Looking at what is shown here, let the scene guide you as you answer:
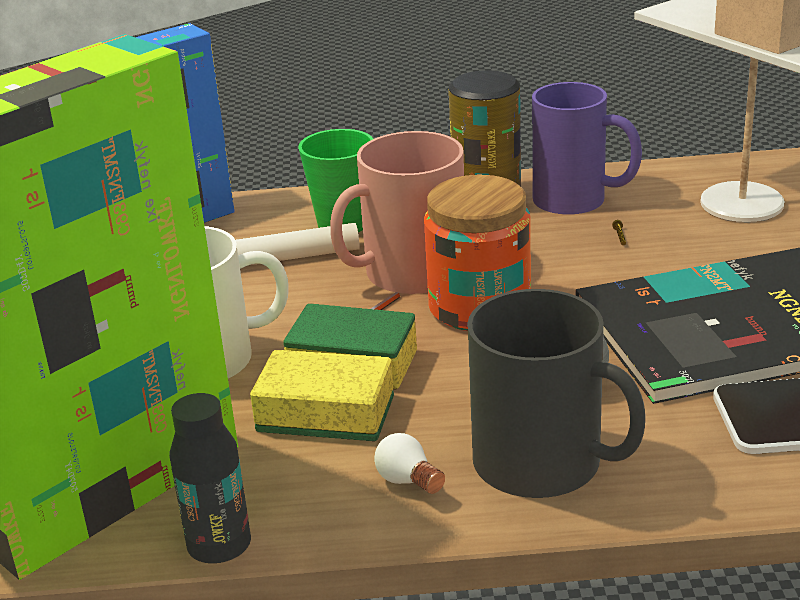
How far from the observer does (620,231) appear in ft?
3.796

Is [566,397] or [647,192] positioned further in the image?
[647,192]

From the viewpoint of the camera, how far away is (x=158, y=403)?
85.2 cm

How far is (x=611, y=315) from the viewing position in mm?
1025

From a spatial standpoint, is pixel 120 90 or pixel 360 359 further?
pixel 360 359

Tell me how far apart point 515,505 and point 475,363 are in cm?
10.1

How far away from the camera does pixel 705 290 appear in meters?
1.049

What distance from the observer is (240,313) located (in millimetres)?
994

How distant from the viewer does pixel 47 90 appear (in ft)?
2.379

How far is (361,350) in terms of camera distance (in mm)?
962

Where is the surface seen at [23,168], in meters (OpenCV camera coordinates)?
(-0.212, -0.074, 0.720)

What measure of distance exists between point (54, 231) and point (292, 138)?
2.228 meters

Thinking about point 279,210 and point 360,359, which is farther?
point 279,210

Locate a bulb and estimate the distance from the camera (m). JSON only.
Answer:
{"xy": [407, 463], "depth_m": 0.855}

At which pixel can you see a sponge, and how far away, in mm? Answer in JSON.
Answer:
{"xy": [356, 334], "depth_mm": 980}

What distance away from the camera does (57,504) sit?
817 mm

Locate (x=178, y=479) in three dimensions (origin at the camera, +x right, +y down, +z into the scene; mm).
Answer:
(-137, 111, 792)

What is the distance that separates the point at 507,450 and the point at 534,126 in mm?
436

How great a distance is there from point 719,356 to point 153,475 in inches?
16.79
